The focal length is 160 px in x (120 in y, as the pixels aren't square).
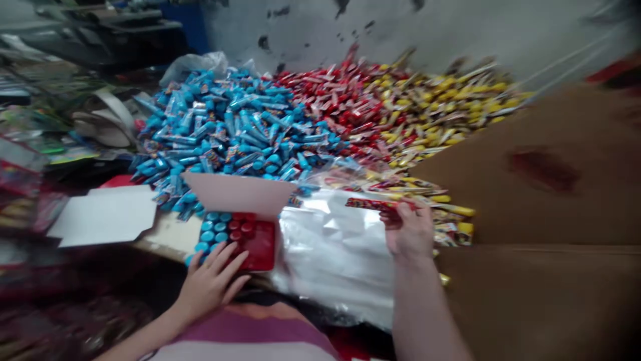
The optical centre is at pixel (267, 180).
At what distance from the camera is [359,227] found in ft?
1.391

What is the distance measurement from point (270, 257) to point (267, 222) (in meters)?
0.110

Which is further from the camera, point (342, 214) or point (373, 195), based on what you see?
point (373, 195)

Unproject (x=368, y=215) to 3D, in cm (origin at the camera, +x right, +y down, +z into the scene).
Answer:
(28.4, 13.1, 43.9)

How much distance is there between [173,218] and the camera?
45.2 cm

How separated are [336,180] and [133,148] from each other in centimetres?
69.6

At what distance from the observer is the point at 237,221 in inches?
14.30

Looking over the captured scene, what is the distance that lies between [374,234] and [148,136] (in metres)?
0.734

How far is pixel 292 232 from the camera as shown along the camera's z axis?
1.410ft

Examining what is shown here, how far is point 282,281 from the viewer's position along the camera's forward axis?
36.8 centimetres

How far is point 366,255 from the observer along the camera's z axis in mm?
391

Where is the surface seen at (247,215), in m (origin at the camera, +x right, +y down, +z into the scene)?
(-0.047, 0.110, 0.372)

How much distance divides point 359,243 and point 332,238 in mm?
69

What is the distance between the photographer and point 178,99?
0.479m

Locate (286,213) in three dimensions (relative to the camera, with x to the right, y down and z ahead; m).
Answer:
(0.057, 0.131, 0.463)

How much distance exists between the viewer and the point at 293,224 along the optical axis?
44.5 cm

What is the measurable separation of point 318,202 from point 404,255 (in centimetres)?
24.8

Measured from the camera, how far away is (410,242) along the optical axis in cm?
24.8

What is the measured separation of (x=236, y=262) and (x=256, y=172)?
31.2cm
